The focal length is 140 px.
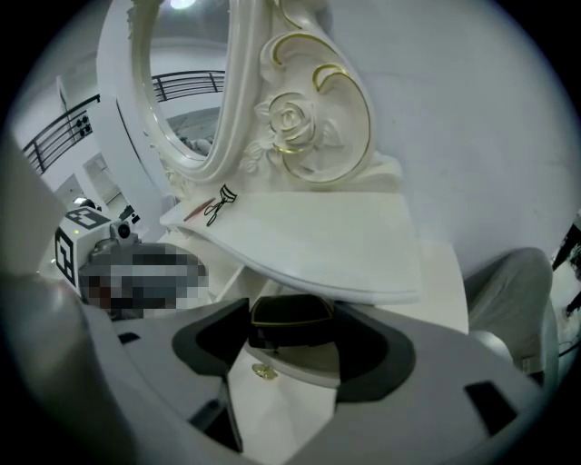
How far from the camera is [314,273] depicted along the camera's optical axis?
9.9 cm

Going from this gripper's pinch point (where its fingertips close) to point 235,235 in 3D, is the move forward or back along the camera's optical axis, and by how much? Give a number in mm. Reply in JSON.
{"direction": "forward", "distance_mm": 59}

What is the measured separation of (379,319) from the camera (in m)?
0.052

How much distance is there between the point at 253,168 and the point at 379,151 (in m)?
0.188

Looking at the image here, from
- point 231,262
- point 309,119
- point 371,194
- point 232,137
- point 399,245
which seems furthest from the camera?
point 231,262

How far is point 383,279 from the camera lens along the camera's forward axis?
0.260 feet

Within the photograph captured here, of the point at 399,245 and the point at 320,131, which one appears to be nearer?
the point at 399,245

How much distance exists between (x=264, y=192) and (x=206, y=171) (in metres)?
0.151

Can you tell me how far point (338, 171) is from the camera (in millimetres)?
153

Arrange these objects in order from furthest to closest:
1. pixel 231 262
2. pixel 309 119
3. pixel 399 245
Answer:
pixel 231 262, pixel 309 119, pixel 399 245

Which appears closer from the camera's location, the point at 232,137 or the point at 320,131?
the point at 320,131

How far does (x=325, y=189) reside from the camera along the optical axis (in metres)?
0.180

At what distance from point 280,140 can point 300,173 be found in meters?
0.052

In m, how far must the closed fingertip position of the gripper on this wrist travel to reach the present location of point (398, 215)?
0.133

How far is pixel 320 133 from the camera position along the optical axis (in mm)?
129

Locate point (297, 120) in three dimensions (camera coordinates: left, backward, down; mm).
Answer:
(-4, -117, -118)

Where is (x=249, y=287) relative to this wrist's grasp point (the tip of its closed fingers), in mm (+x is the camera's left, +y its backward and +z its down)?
(45, -45, 10)

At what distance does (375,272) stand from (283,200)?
157mm

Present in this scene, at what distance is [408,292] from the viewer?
0.067m

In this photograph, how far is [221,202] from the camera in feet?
0.767

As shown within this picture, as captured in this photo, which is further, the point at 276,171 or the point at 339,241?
the point at 276,171

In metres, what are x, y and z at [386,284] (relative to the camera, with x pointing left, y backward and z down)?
(-0.061, -0.076, 0.033)

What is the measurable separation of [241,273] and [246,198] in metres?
0.157

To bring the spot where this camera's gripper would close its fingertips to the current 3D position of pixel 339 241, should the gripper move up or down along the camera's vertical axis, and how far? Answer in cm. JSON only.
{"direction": "up", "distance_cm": 4.7}

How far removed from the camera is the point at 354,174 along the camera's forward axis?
14.6 cm

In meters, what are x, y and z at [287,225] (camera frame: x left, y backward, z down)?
(0.006, -0.153, -0.010)

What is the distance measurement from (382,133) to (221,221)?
0.841 feet
